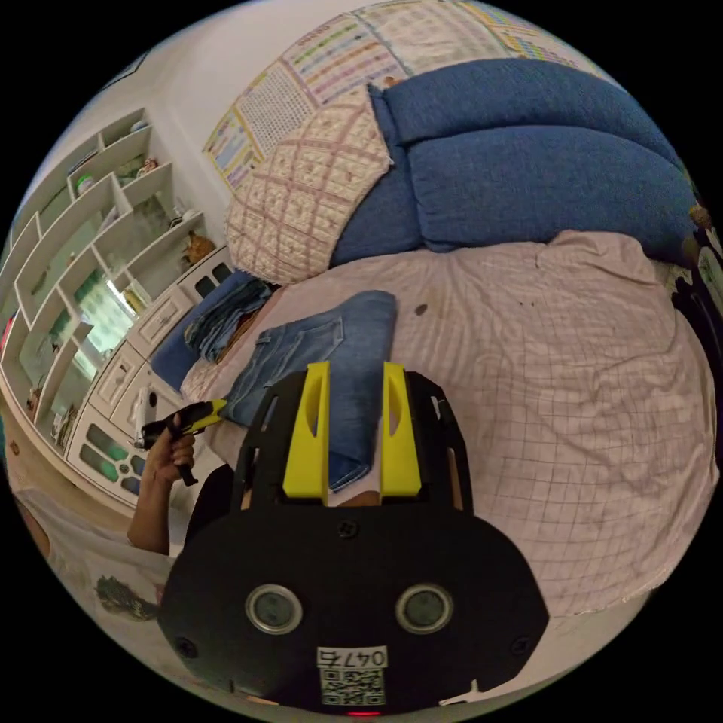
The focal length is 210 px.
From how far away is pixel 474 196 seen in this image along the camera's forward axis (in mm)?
416

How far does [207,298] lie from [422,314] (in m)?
1.550

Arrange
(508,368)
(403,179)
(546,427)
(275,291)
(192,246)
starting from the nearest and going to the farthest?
(546,427), (508,368), (403,179), (275,291), (192,246)

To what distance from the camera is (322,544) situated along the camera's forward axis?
41mm

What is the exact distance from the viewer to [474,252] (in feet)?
1.723

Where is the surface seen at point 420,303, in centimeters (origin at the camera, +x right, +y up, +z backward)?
(13.0, 14.5, -47.1)

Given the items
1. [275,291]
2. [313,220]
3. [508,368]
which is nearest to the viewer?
[508,368]

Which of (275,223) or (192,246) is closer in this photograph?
(275,223)

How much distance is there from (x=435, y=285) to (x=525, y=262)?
249 millimetres

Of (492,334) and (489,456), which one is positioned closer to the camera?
(489,456)

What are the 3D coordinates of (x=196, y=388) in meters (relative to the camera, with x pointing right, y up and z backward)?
(-0.849, -0.115, -0.866)

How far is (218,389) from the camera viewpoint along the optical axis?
70.0cm

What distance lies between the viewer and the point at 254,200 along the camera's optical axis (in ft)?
2.680

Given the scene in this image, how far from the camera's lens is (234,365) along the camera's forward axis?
2.459ft

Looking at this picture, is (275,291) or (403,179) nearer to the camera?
(403,179)

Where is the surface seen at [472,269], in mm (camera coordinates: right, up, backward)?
(276, 247, -469)

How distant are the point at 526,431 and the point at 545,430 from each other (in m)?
0.027

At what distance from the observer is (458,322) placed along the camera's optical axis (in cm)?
37.4

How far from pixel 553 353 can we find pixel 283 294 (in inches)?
42.90

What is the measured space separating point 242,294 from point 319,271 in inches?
17.30

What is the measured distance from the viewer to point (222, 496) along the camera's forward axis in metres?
0.361

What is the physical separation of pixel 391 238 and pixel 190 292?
5.597ft

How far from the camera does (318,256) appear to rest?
0.818 m
